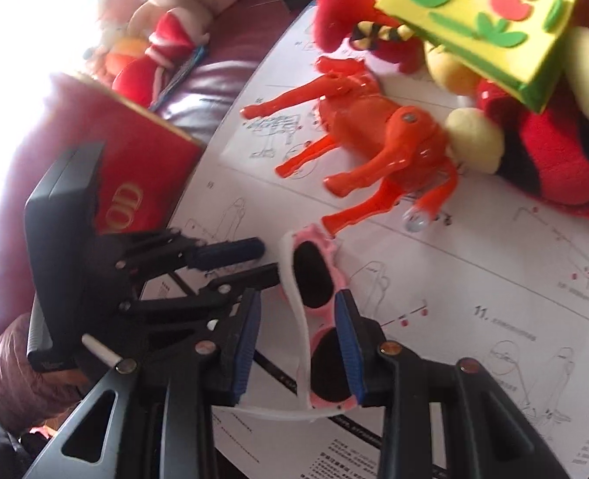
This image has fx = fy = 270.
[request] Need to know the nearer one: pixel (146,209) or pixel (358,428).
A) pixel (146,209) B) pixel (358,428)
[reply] B
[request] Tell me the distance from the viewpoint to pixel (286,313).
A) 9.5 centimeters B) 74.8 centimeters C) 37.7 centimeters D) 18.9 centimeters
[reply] D
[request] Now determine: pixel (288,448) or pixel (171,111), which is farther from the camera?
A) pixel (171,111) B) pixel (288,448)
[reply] A
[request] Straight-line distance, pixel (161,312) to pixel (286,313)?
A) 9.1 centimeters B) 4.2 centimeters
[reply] A
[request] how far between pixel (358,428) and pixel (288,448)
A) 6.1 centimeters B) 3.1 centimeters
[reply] A
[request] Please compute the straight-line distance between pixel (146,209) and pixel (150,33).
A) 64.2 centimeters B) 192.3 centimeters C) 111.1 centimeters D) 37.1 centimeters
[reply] A
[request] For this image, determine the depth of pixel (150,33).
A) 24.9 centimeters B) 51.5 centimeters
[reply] B
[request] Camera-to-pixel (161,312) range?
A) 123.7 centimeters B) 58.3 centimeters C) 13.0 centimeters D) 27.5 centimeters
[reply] C
